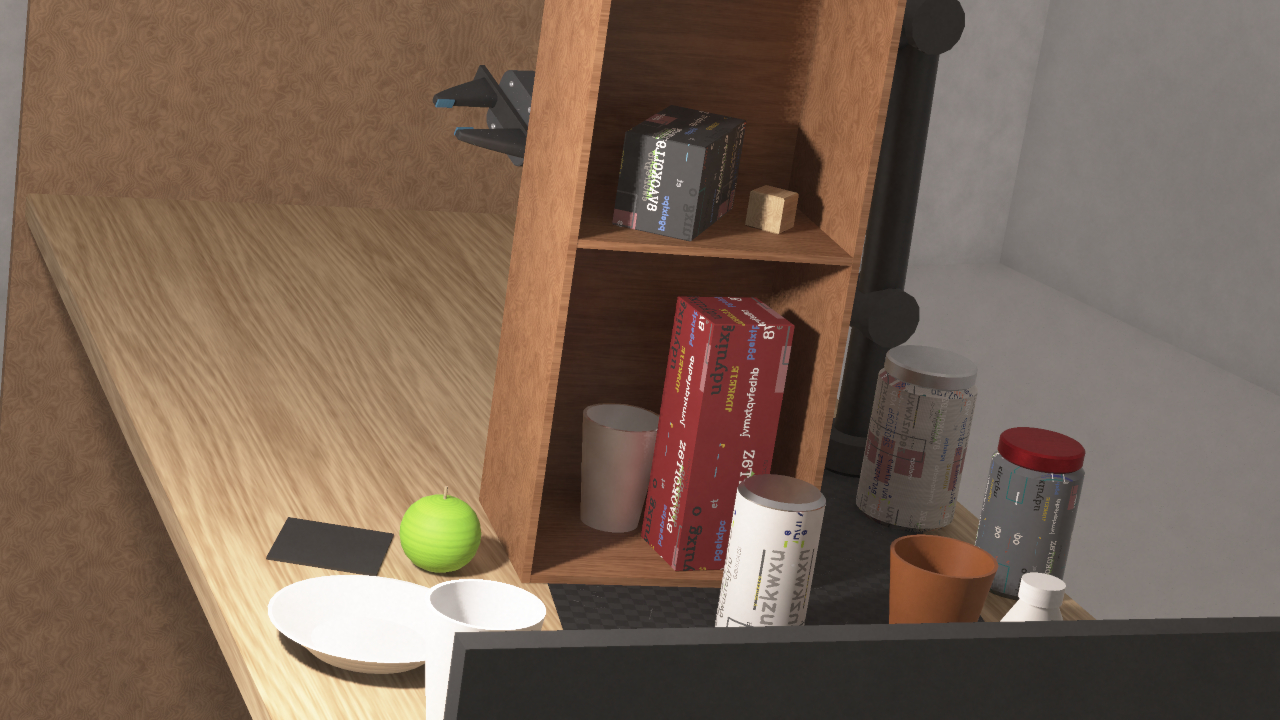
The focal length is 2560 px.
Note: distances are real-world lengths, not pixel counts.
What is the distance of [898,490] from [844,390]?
6.02 inches

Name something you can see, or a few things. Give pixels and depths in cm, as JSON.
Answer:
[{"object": "box", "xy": [678, 172], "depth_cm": 191.7}, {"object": "jar", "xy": [1030, 505], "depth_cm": 205.3}]

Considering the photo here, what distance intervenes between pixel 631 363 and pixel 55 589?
3.656ft

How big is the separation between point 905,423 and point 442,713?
625mm

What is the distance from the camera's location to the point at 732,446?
200.0 cm

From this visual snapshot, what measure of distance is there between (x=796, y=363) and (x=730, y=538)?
211 millimetres

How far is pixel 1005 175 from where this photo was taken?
22.212 feet

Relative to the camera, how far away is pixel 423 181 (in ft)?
9.688

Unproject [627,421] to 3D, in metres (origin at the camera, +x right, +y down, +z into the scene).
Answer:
(-0.010, 0.051, 2.106)

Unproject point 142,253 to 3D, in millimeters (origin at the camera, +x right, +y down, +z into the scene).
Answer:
(-514, -110, 2648)

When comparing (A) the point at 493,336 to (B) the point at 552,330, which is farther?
(A) the point at 493,336

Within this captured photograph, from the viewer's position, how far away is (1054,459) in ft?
6.703

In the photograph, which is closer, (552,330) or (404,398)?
(552,330)

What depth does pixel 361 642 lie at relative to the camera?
1.820 meters

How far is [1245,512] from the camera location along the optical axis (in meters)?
5.222

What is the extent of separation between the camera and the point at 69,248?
2628 millimetres

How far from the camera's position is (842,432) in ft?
7.580

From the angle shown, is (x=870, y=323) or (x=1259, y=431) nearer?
(x=870, y=323)
